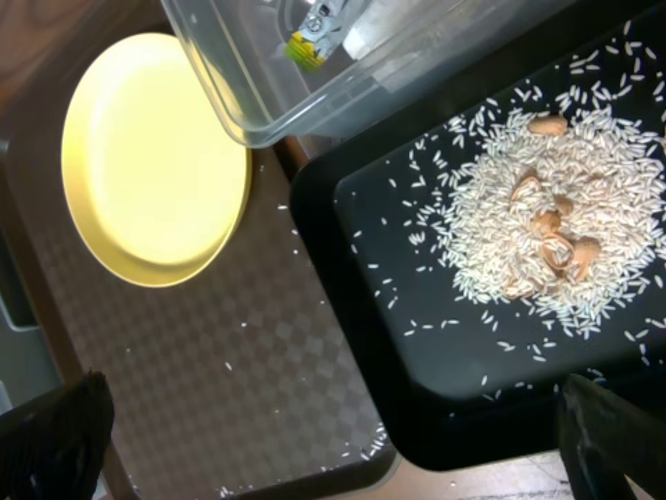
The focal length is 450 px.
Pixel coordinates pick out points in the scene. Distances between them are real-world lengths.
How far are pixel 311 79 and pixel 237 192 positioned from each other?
9.4 cm

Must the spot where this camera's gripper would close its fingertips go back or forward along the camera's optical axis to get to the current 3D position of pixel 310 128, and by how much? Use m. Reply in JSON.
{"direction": "forward", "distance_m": 0.117}

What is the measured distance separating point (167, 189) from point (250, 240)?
0.276ft

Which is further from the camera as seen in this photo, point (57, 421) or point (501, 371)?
point (501, 371)

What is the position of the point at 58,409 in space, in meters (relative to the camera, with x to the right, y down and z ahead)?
(-0.048, 0.028, 0.078)

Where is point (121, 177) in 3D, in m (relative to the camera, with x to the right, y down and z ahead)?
(-0.173, -0.060, 0.364)

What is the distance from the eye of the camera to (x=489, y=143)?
0.818ft

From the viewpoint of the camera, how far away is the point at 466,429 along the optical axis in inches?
10.52

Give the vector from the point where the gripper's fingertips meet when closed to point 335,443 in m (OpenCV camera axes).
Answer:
(0.003, 0.100, 0.217)

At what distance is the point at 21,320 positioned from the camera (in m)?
0.414

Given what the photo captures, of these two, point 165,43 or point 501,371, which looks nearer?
point 501,371

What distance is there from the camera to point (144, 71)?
1.116ft

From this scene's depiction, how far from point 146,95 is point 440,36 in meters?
0.249

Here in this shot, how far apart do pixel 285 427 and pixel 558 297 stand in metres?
0.206

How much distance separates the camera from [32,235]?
0.425 meters

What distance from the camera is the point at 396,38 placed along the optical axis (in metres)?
0.169

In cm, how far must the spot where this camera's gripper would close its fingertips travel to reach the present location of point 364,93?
15.1

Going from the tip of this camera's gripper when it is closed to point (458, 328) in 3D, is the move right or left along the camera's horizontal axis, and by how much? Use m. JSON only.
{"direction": "right", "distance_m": 0.076}

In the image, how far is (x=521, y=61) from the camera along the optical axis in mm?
232

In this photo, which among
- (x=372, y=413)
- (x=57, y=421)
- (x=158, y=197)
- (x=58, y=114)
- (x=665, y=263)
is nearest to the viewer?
(x=57, y=421)

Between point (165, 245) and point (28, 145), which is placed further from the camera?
point (28, 145)

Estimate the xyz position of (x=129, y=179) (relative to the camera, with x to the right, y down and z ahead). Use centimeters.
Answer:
(-16.5, -5.7, 36.1)

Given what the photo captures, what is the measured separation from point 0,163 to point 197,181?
245 millimetres

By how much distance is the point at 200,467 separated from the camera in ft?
1.210

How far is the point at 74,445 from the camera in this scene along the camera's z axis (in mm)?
83

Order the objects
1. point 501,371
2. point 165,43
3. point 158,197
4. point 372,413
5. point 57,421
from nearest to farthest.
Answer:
point 57,421, point 501,371, point 372,413, point 165,43, point 158,197

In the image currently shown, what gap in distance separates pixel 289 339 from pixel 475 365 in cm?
12.6
